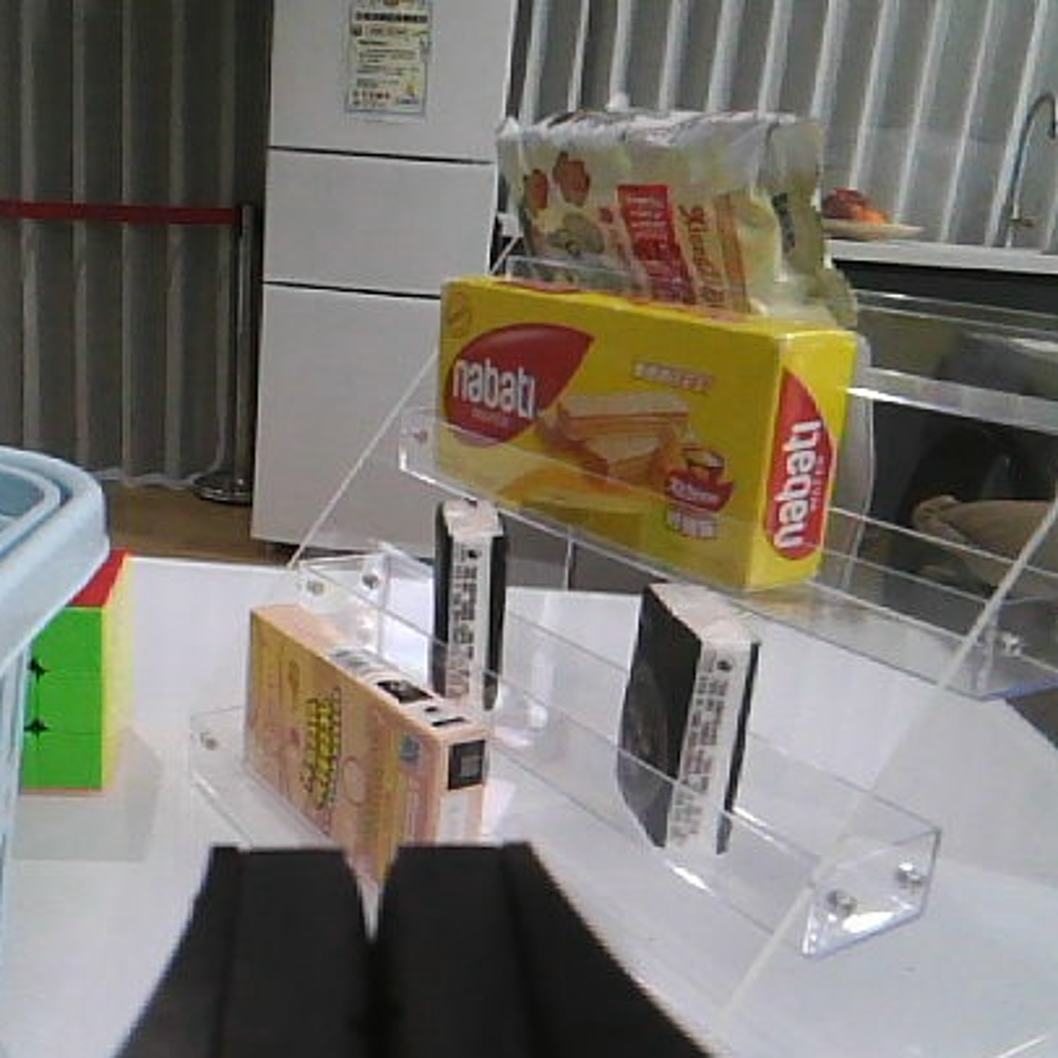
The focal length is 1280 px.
The object referred to as the small black tissue pack is roughly 9 cm long.
